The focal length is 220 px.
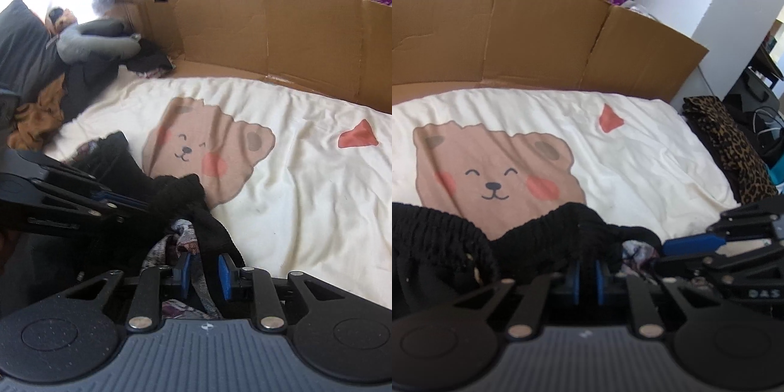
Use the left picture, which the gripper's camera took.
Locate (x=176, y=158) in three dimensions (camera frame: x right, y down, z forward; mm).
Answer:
(-27, -54, 314)

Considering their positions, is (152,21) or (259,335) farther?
(152,21)

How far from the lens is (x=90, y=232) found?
0.509 ft

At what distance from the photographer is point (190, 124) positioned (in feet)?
1.161

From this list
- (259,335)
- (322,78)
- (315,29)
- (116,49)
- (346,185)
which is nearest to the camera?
(259,335)

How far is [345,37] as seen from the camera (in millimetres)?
256

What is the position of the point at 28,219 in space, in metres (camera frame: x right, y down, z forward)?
(-0.109, 0.013, 0.114)

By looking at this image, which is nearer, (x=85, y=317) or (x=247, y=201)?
(x=85, y=317)

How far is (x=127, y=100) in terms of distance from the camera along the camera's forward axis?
0.470 m

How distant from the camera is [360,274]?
162mm

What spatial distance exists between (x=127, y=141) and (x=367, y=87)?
0.453 m

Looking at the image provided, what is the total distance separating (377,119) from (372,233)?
23.1 centimetres

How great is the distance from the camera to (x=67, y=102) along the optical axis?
1.569 feet

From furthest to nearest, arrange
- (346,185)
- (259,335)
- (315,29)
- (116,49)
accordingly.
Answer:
1. (116,49)
2. (315,29)
3. (346,185)
4. (259,335)

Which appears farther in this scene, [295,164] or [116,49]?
[116,49]

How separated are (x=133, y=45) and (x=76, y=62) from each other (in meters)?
0.188

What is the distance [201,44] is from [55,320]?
0.696 meters

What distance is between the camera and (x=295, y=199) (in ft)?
0.761

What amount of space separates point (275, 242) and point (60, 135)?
1.687 ft

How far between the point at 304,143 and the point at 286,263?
0.176 meters

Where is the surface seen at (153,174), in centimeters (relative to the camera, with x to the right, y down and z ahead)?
(-6.0, -3.1, 30.8)

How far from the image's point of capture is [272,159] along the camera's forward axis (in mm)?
275

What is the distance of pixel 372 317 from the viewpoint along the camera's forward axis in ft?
0.145
